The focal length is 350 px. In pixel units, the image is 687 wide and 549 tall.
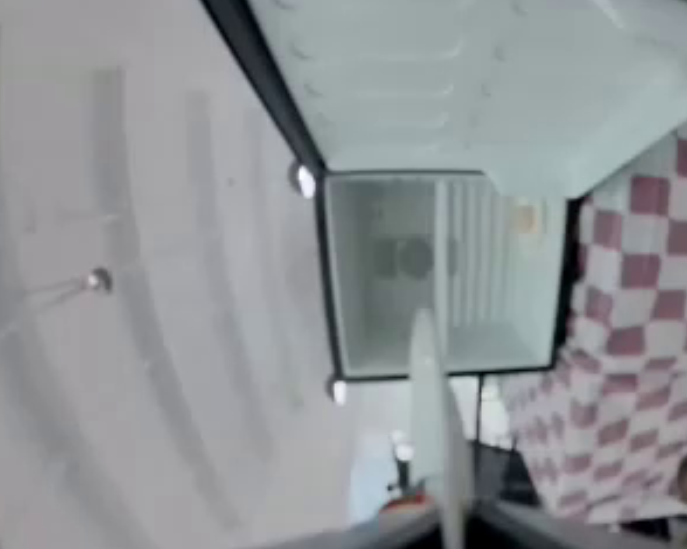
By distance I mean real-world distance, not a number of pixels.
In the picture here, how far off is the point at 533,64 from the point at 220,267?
3.787m

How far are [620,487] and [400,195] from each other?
2.858ft

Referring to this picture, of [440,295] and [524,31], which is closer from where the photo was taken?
[524,31]

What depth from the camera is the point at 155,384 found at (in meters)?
3.542

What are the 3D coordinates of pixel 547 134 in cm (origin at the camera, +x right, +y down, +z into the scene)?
(24.0, -18.7, 38.3)

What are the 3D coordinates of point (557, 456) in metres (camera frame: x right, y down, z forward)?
(0.457, 0.403, 0.608)

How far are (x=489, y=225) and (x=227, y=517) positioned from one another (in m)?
4.573

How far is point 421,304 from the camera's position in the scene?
0.817 metres

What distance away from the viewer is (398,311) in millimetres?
829

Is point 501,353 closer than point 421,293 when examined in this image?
Yes

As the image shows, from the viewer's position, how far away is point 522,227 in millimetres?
659

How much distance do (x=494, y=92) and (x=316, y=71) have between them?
0.578ft

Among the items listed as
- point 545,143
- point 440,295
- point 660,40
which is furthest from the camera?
point 440,295

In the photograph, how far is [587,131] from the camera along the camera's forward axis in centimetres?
35.5

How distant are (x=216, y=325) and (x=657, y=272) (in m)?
3.917

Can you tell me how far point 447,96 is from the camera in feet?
1.153

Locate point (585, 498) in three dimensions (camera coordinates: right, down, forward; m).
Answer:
(0.533, 0.519, 0.572)

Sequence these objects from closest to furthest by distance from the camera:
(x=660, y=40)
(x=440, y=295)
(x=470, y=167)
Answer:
1. (x=660, y=40)
2. (x=470, y=167)
3. (x=440, y=295)

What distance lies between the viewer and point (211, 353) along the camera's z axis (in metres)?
3.847

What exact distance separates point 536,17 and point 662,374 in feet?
2.098

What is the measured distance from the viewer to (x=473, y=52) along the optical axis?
0.925ft

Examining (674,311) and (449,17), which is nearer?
(449,17)

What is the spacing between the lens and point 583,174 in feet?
1.319
